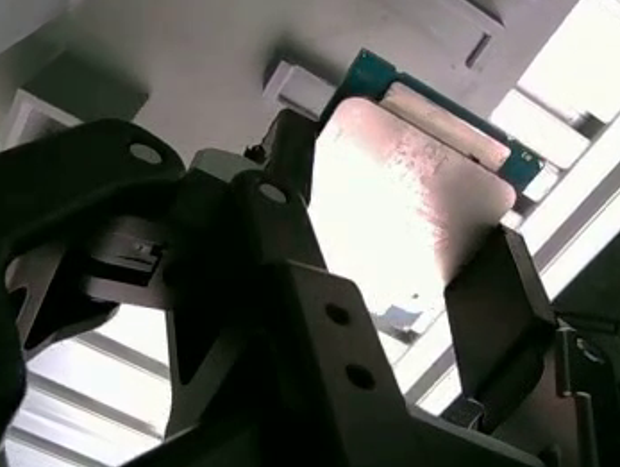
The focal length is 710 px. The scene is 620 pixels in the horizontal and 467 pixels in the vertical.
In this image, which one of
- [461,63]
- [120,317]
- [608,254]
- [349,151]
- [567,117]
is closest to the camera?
[349,151]

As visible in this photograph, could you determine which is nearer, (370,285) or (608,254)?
(370,285)

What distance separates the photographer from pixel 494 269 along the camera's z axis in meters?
0.15

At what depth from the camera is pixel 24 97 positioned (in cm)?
21.9

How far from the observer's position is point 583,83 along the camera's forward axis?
0.827 ft

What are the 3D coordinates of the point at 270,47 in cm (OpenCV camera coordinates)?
(-1.3, -6.4, 24.6)

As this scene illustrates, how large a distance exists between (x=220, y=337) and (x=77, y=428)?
0.956 feet

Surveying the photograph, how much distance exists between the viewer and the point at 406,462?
0.07 metres

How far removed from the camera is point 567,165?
269mm

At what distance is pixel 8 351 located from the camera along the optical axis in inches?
2.80

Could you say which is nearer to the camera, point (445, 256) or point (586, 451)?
point (586, 451)

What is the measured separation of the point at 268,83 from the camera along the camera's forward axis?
0.789 ft

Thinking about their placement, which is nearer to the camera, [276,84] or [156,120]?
[276,84]

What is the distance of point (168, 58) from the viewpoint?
0.823 ft

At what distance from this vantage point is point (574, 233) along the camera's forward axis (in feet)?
0.93

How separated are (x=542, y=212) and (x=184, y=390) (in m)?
0.21

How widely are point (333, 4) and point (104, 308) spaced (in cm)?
15.9

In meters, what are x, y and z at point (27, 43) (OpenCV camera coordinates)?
(-0.098, -0.066, 0.252)

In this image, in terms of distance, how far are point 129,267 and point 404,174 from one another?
5.9cm

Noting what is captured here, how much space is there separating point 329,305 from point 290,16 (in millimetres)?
172

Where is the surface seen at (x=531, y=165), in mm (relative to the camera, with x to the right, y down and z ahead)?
(46, -14, 144)

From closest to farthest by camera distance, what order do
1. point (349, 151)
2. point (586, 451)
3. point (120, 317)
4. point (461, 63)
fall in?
point (586, 451), point (349, 151), point (461, 63), point (120, 317)

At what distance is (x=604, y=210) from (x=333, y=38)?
0.13 meters
